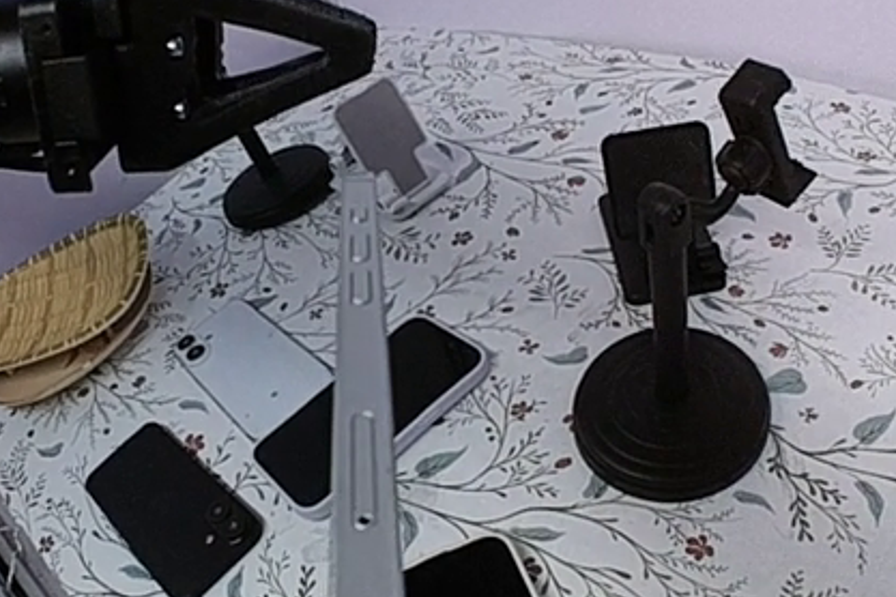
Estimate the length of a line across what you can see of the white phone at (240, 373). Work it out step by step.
Physical size ~ 6.9 cm
Edge pixels: (214, 398), (284, 334)
Size in pixels = sqrt((284 - 214)**2 + (398 - 334)**2) = 95 px
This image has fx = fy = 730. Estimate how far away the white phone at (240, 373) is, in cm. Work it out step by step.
Distance = focal length * physical size / size in pixels = 730 * 6.9 / 95 = 53.0 cm
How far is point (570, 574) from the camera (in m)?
0.340
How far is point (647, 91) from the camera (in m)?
0.614
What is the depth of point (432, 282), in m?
0.526
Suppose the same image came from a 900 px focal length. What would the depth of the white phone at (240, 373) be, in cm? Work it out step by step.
Distance = focal length * physical size / size in pixels = 900 * 6.9 / 95 = 65.4 cm
